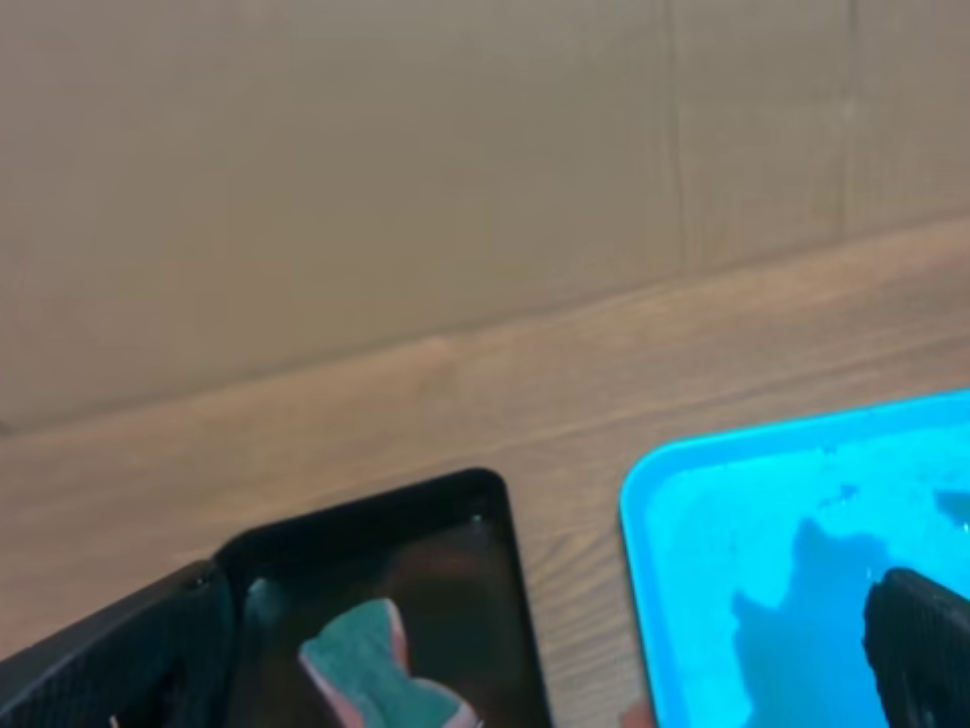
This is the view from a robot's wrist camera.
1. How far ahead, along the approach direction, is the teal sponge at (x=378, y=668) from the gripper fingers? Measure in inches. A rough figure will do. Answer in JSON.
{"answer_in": 6}
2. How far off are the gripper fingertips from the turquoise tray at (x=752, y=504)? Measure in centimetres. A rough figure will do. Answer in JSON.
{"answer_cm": 33}
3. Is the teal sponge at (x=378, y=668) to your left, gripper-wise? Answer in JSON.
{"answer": true}
